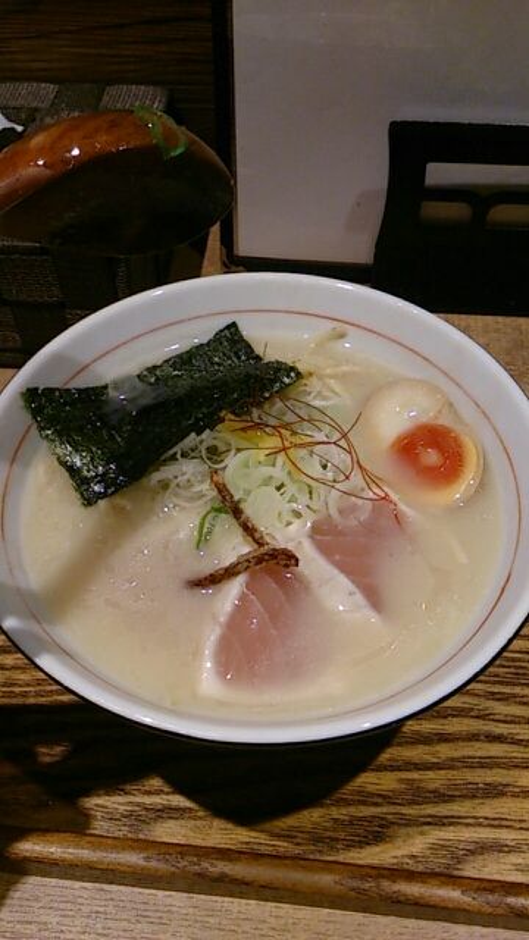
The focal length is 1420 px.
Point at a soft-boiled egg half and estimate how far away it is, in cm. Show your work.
Pixel: (420, 444)
Endpoints: (378, 389), (465, 501)
Size in pixels = √((465 − 378)² + (501 − 389)²) = 142 px
Real size ≈ 5.5 cm
Distance = focal length × real size / size in pixels = 1420 × 5.5 / 142 = 55.0 cm
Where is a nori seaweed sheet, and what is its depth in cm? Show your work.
Pixel: (152, 411)
Endpoints: (52, 450), (296, 367)
Size in pixels = √((296 − 52)² + (450 − 367)²) = 258 px
Real size ≈ 10.1 cm
Distance = focal length × real size / size in pixels = 1420 × 10.1 / 258 = 55.6 cm
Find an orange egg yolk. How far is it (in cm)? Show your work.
Pixel: (431, 454)
Endpoints: (396, 438), (462, 469)
Size in pixels = √((462 − 396)² + (469 − 438)²) = 73 px
Real size ≈ 2.8 cm
Distance = focal length × real size / size in pixels = 1420 × 2.8 / 73 = 54.5 cm
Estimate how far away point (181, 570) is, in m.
0.530
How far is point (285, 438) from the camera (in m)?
0.560
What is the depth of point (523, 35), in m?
0.607
